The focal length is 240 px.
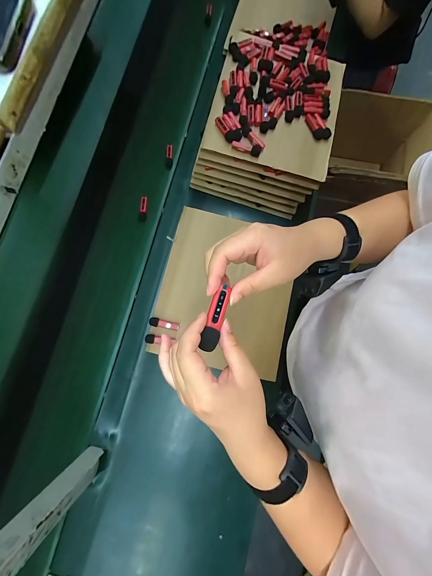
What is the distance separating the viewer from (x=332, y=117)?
0.73 meters

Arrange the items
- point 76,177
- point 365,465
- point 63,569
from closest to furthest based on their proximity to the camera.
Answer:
point 365,465, point 63,569, point 76,177

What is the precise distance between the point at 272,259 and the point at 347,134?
1094 millimetres

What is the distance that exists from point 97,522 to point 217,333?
0.63 m

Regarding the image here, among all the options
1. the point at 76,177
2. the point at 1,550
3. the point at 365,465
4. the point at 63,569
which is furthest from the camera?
the point at 76,177

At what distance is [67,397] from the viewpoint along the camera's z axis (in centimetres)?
59.2

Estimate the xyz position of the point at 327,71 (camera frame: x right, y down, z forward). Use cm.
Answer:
(27.3, -53.1, 59.9)

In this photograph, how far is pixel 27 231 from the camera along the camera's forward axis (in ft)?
2.18

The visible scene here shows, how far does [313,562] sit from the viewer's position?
0.821 feet

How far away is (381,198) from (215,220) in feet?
1.10

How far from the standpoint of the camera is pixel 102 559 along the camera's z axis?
53.1cm

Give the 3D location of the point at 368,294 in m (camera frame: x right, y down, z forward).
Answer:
(0.160, 0.007, 0.256)

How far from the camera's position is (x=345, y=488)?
238 mm

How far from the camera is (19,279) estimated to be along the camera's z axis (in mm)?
663

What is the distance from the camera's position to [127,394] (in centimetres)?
58.4

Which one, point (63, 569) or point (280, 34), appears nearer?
point (63, 569)

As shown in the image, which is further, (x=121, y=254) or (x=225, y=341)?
(x=121, y=254)

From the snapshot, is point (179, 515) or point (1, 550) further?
point (179, 515)

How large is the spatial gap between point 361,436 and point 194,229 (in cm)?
47.8

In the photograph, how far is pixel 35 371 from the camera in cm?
65.1

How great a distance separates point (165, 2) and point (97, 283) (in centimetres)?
113.9

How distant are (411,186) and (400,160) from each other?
3.601ft

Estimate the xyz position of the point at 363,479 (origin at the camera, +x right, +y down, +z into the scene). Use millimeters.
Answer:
(128, 166, 212)
